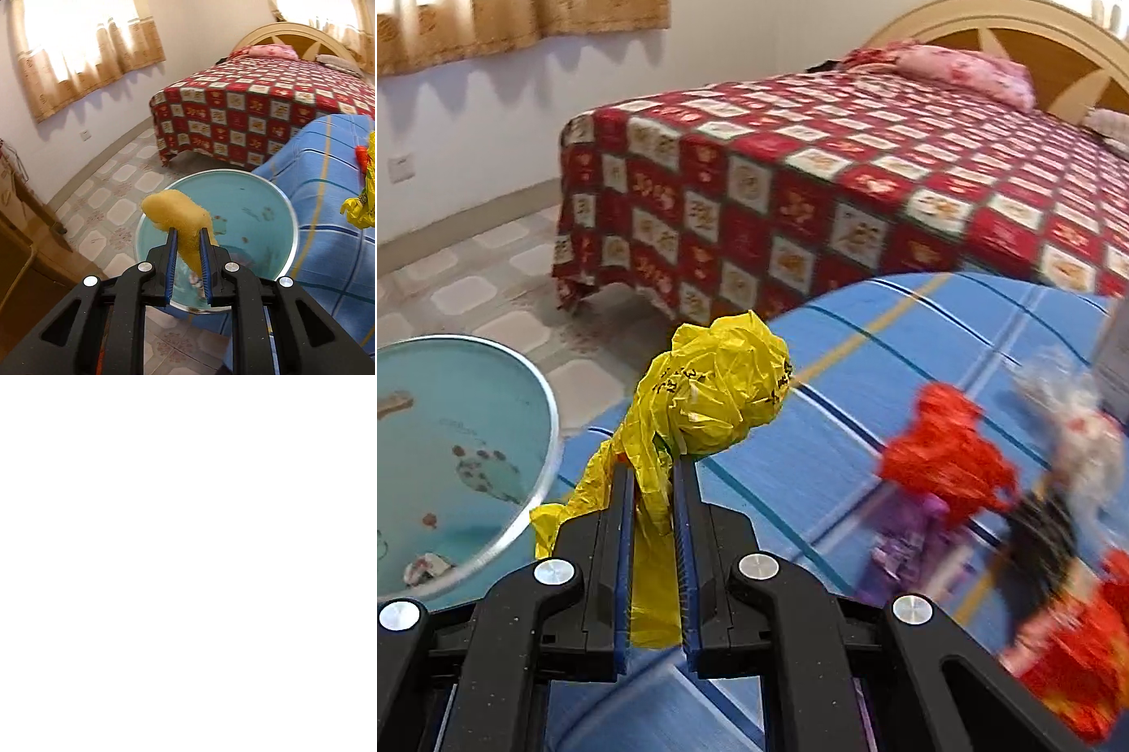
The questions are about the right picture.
closer to camera (point (956, 98) vs the bin at (411, 467)) ... the bin at (411, 467)
the crumpled yellow plastic bag at (715, 392) distance from lens ... 12 cm
depth at the blue checked table cover at (813, 516) ... 23 cm
real distance the blue checked table cover at (813, 516) to point (518, 233) ... 176 cm
viewer distance to point (887, 236) ... 65 cm
